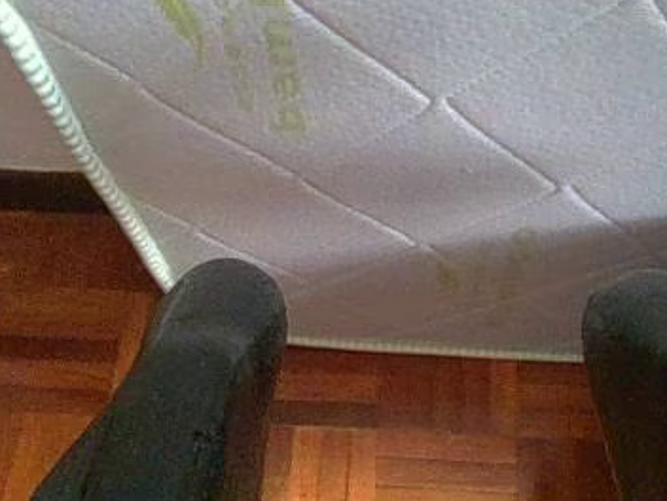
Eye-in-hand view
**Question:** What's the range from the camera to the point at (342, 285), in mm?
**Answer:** 582 mm

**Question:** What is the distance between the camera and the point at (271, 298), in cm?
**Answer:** 9.6 cm

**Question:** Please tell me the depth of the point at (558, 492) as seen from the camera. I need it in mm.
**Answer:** 648 mm

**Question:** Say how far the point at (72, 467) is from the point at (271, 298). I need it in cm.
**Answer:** 3.7 cm

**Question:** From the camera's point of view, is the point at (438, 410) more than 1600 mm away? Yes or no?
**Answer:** no

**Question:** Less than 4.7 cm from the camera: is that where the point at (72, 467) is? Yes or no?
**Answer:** no

